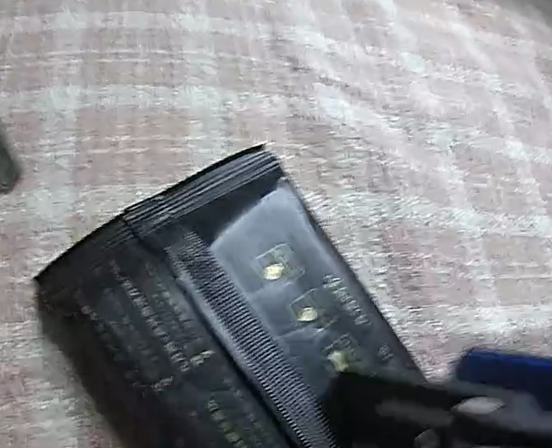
Query: Depth of the spot at <45, 360> from the viewer?
A: 0.110 meters
B: 0.053 meters
Result: A
Query: quick check: the spot at <26, 445> or the spot at <282, 193> closer to cam?
A: the spot at <26, 445>
B: the spot at <282, 193>
Result: A
Query: Please compute the straight-line distance between the spot at <20, 179> and the spot at <45, 360>.
A: 0.052 meters
B: 0.109 meters
Result: A
Query: Say how far the spot at <343, 271> is from the spot at <282, 193>.
A: 0.041 meters
B: 0.026 meters
C: 0.102 meters
D: 0.065 meters
Result: B
